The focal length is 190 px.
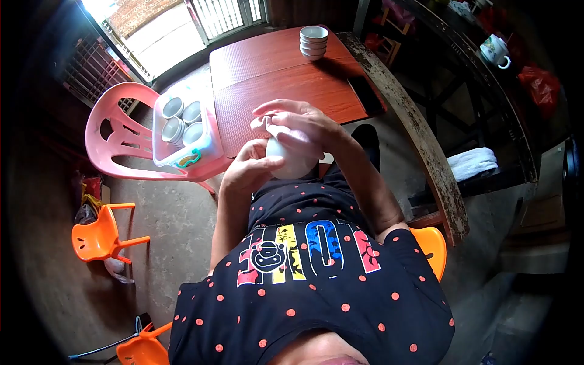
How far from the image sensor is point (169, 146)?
0.678m

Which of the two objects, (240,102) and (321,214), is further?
(240,102)

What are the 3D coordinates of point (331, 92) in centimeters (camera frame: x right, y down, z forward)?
(13.7, -31.0, 58.9)

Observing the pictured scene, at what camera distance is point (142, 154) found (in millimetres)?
536

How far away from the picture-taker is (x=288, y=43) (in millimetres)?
664

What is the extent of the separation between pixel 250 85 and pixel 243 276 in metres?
0.622

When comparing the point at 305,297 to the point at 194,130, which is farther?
the point at 194,130

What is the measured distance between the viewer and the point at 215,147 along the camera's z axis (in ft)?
2.002

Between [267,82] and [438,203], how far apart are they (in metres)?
0.783

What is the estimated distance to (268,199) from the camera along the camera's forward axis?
47.2 centimetres

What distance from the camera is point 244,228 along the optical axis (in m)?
0.359

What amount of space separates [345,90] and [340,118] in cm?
12.0

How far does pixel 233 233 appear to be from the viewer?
1.119 ft

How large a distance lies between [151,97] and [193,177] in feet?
1.327

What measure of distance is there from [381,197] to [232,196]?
26.4 centimetres

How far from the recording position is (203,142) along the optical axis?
525 mm

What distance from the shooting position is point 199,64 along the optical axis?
1.397m

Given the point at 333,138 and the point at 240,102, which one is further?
the point at 240,102

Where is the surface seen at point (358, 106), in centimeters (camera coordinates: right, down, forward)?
(22.8, -25.8, 57.8)

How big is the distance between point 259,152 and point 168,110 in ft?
1.883

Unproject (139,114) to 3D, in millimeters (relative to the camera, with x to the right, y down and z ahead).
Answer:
(-1375, -605, 1185)

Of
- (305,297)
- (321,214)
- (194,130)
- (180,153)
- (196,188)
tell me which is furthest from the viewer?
(196,188)

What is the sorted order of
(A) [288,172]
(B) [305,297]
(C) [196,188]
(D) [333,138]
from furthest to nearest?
(C) [196,188], (A) [288,172], (D) [333,138], (B) [305,297]
